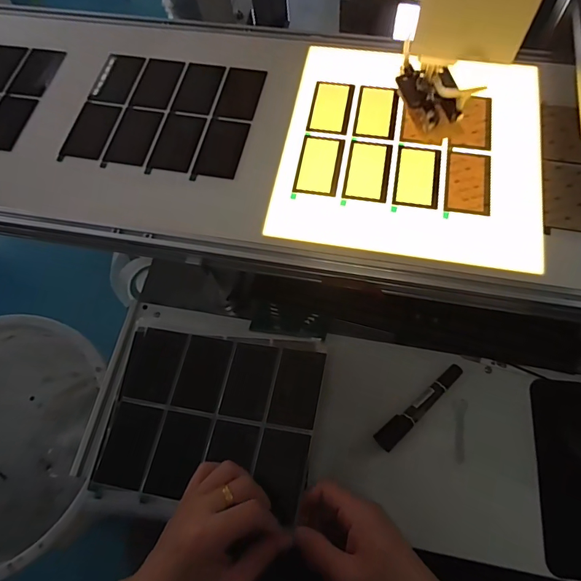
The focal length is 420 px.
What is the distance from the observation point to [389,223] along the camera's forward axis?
463 millimetres

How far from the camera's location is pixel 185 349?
50.8 centimetres

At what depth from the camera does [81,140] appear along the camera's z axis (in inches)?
21.14

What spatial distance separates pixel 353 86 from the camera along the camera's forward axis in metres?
0.538

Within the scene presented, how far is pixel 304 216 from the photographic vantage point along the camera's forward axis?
0.472m

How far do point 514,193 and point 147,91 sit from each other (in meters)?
0.477

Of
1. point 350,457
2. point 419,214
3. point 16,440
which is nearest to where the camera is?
point 419,214

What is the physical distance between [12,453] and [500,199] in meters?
1.212

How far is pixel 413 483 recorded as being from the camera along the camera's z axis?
0.500m

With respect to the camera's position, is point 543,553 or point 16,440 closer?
point 543,553

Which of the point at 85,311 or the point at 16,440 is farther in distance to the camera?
the point at 85,311

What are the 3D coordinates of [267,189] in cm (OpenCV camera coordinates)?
(-2.5, -11.6, 48.7)

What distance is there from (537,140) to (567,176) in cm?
5.8

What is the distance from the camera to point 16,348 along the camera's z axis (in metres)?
1.036

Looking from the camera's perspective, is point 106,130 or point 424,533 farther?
point 106,130

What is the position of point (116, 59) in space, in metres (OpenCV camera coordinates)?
(-0.235, -0.314, 0.586)

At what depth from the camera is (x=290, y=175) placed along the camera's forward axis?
494 millimetres

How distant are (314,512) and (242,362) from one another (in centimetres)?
17.5

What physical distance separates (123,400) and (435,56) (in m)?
0.496

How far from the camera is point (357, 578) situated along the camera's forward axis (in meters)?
0.366

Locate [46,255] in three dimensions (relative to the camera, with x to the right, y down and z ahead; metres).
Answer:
(-1.179, -0.168, 2.114)

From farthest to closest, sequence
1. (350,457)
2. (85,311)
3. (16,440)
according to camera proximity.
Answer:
(85,311)
(16,440)
(350,457)

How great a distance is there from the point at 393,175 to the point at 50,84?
1.549ft
